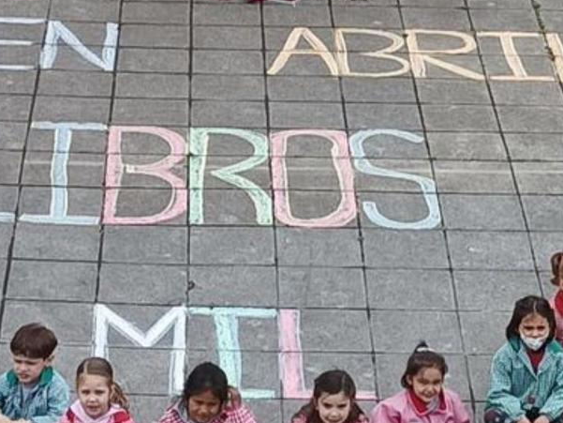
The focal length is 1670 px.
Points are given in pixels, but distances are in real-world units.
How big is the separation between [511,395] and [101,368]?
210cm

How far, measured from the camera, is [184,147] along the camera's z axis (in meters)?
10.7

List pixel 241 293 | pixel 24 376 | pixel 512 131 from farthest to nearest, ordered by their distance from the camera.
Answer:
1. pixel 512 131
2. pixel 241 293
3. pixel 24 376

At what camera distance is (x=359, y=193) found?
1035 cm

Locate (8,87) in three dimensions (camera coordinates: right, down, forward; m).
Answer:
(-1.85, -0.84, 11.29)

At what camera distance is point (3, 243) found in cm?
970

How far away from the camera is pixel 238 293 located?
941cm

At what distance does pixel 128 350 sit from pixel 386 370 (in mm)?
1374

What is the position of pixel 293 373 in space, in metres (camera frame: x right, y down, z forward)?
(0.06, 0.85, 8.82)

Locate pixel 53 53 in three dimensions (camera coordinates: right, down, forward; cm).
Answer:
(-161, -111, 1175)

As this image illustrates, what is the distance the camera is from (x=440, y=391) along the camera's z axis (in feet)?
26.6

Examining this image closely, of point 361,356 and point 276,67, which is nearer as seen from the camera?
point 361,356

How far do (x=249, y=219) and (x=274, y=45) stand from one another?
2.40 meters

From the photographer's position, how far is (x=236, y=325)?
30.0 ft

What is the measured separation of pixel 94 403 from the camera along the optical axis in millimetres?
7693

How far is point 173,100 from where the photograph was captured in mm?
11289

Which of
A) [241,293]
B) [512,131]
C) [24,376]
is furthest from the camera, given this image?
[512,131]

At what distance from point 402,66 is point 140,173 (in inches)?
94.7

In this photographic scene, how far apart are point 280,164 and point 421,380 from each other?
291 centimetres

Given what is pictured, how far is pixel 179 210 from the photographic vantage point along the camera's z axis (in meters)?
10.1

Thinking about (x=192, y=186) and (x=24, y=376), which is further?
(x=192, y=186)

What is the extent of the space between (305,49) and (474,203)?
2.30 metres

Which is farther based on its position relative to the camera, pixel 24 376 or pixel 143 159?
pixel 143 159
